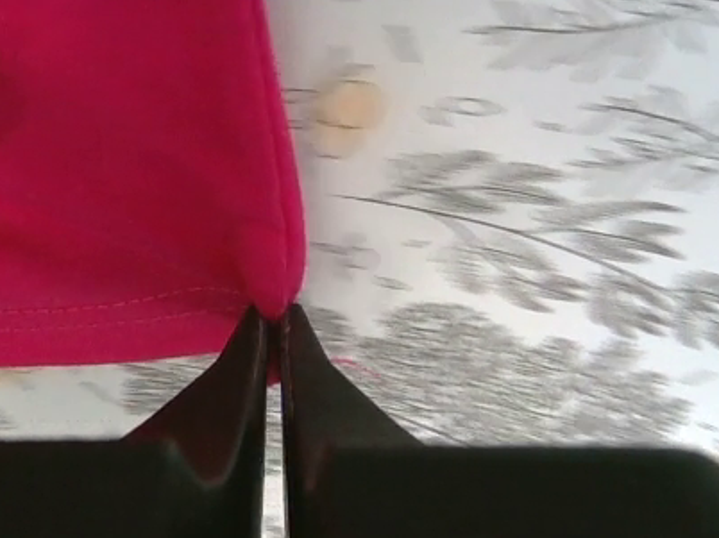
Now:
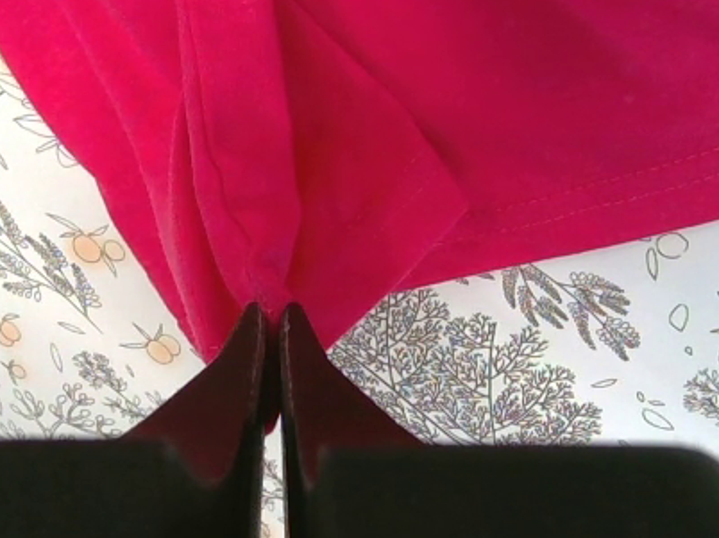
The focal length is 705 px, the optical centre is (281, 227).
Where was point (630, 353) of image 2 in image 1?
out of view
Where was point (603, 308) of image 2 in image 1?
[711, 304]
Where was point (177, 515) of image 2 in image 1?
on the gripper
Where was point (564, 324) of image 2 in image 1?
[660, 330]
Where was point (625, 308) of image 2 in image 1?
out of view
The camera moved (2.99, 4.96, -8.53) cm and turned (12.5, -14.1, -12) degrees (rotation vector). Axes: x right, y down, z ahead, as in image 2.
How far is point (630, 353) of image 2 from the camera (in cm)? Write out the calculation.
In image 1: out of view, so can't triangulate
Depth by eye ≈ 21.3 cm
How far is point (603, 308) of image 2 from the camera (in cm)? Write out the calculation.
In image 1: (711, 304)
Lens distortion: small
Corrected for the turn = (711, 304) rotated by (-12.5, 14.1, 12) degrees = (990, 642)
Shift in x = 990 − 603 = 387 px
Pixels from centre = 990 − 281 = 709 px
Depth = (focal length × move right − pixels from centre × move ahead) ÷ shift = (705 × 2.99 − 709 × (-8.53)) ÷ 387 = (2107.95 − (-6047.77)) ÷ 387 = 8155.72 ÷ 387 = 21.1 cm
